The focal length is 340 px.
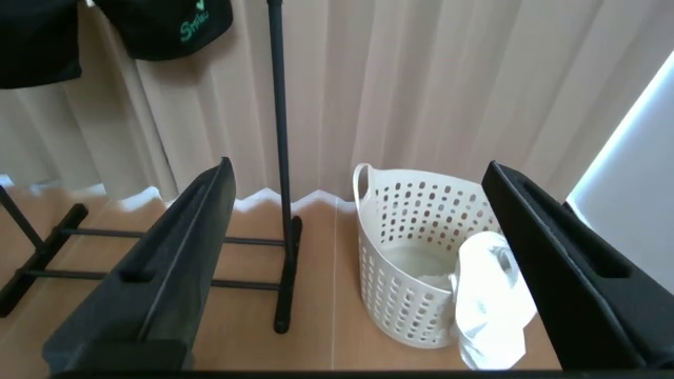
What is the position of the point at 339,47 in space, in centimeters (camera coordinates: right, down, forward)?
(1.6, -37.6, 90.7)

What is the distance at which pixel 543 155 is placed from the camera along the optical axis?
1106 millimetres

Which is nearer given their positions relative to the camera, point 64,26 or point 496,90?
point 64,26

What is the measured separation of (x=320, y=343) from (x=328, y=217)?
45.2 centimetres

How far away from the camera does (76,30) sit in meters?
0.61

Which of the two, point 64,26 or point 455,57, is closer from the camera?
point 64,26

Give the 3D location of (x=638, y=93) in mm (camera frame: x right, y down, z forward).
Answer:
(860, -269, 942)

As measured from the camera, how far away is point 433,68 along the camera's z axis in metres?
0.93

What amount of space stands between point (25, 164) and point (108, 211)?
30.8 centimetres

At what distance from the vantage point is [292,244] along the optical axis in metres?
1.00

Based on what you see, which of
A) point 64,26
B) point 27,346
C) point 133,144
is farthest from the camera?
point 133,144

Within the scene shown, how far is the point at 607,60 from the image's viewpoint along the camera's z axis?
89.0cm

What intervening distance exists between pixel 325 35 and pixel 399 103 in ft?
0.95

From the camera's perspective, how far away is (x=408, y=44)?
2.929 feet

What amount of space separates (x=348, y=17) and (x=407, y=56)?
0.19 metres

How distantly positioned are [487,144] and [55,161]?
1395 millimetres

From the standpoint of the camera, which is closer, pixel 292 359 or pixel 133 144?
pixel 292 359

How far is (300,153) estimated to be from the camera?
113.2 cm

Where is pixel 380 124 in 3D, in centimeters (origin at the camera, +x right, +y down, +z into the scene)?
(14.5, -19.8, 105.6)

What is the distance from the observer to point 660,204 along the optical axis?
89.5 centimetres

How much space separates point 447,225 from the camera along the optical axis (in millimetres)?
1004

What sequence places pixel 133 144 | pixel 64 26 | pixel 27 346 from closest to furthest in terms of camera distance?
pixel 64 26 < pixel 27 346 < pixel 133 144

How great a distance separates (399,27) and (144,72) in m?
0.70
